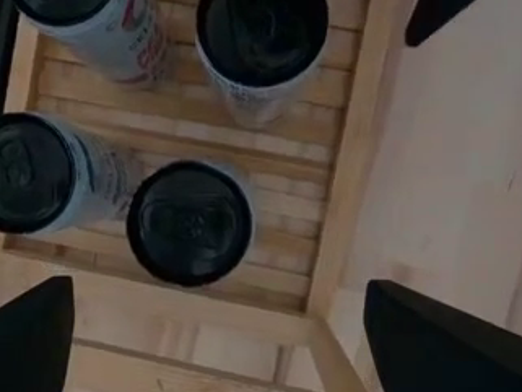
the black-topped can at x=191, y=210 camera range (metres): 0.23
